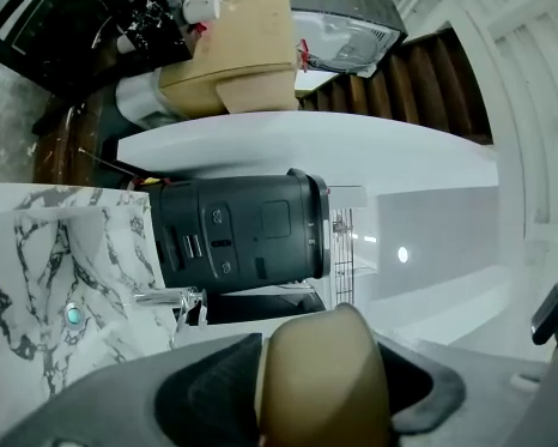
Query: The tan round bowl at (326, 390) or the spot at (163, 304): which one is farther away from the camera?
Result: The spot at (163, 304)
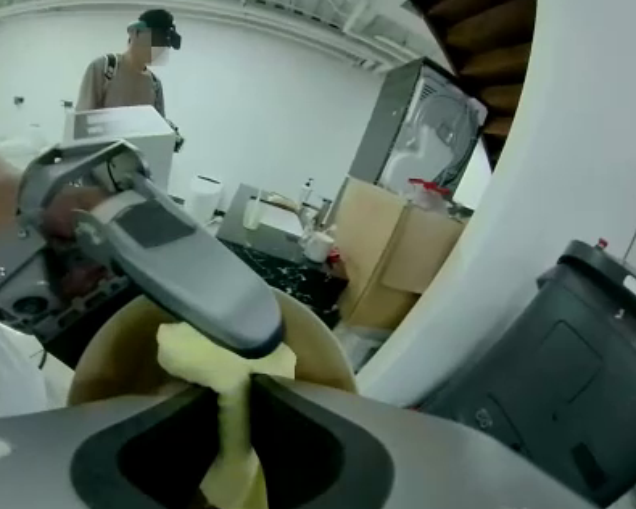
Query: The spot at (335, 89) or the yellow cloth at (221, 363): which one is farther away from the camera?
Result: The spot at (335, 89)
